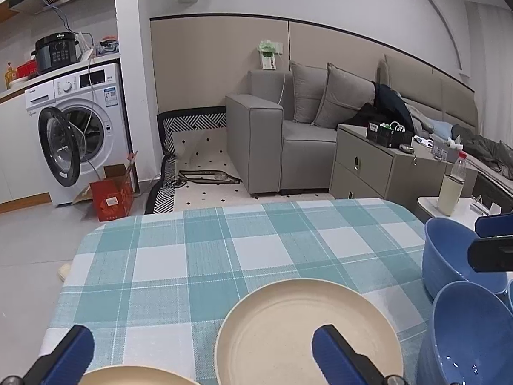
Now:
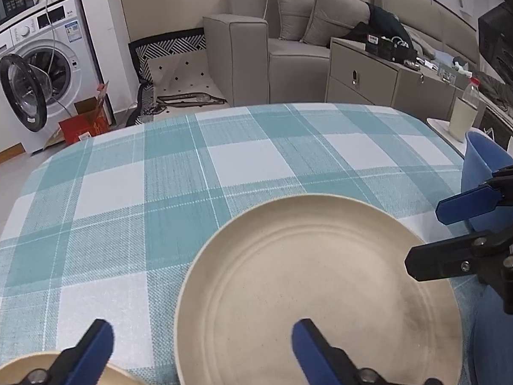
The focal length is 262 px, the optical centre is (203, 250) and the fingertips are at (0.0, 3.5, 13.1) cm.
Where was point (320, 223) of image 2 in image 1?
[306, 297]
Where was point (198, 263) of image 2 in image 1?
[228, 320]
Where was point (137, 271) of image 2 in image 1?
[184, 322]
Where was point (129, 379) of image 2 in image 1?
[190, 384]
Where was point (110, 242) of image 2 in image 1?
[164, 301]
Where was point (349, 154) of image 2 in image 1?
[335, 245]
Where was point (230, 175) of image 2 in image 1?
[248, 261]
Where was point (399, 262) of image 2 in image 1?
[363, 326]
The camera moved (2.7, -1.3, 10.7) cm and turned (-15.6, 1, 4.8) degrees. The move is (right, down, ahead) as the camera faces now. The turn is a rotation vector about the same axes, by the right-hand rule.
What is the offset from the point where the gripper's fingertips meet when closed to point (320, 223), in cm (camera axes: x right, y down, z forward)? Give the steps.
Match in image 1: (306, 297)
Lens distortion: small
With the camera's turn undone = (306, 297) rotated by (15.6, -1, -4.8) degrees = (301, 217)
Parallax in x = 301 - 320 = -19 px
Pixels from centre = 301 - 203 = 98 px
Depth = (focal length × move right - pixels from centre × move ahead) / parallax = (262 × 2.7 - 98 × 10.7) / (-19) = (707.4 - 1048.6) / (-19) = -341.2 / (-19) = 18.0 cm
Right of the camera ≈ 8.7 cm
Down from the camera ≈ -2.0 cm
Offset = (right, down, depth) - fingertips = (8.7, -2.0, 18.0) - (0.0, 3.5, 13.1) = (8.7, -5.5, 4.9) cm
Would the fingertips close on that exact spot? no
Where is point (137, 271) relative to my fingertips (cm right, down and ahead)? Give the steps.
Match in image 1: (184, 322)
Lens distortion: small
With the camera's turn undone = (184, 322) rotated by (15.6, -1, -4.8) degrees = (183, 251)
Parallax in x = 183 - 137 = 46 px
Pixels from centre = 183 - 203 = -20 px
Depth = (focal length × move right - pixels from centre × move ahead) / parallax = (262 × 2.7 - (-20) × 10.7) / 46 = (707.4 - (-214)) / 46 = 921.4 / 46 = 20.0 cm
Right of the camera ≈ -5.2 cm
Down from the camera ≈ 1.6 cm
Offset = (right, down, depth) - fingertips = (-5.2, 1.6, 20.0) - (0.0, 3.5, 13.1) = (-5.2, -1.9, 6.9) cm
Would the fingertips close on that exact spot? no
